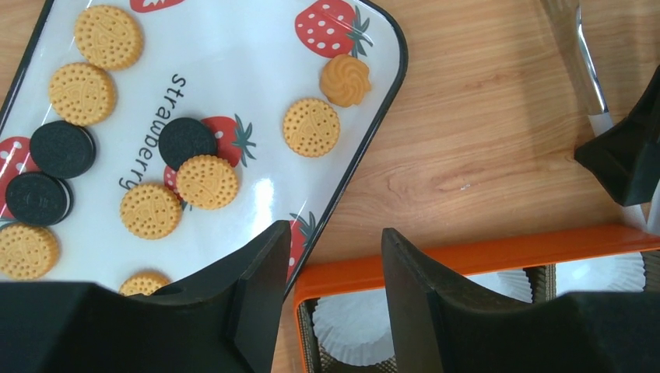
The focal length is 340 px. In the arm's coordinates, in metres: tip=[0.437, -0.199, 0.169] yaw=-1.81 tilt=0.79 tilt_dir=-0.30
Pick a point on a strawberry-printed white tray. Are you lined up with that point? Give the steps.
Strawberry-printed white tray: pixel (233, 70)
Spot straight below the gripper: (327, 197)
Offset right in the picture ≈ -0.078 m
Offset up in the picture ≈ 0.105 m
Picture right, in the arm's axes = (cos(yaw), sin(yaw)) = (cos(-1.81), sin(-1.81)) = (-0.237, -0.972)
Picture up, in the arm's axes = (-sin(yaw), cos(yaw)) = (0.972, -0.237)
Move = offset right · picture right + offset up · picture up = -0.078 · (-0.237, -0.972) + 0.105 · (0.972, -0.237) = (0.121, 0.051) m
Target = tip + move = (0.437, -0.199) + (0.121, 0.051) = (0.558, -0.148) m
Distance to move = √(0.121² + 0.051²) = 0.131 m
Lined up (within 0.02 m)? 0.131 ≥ 0.02, so no
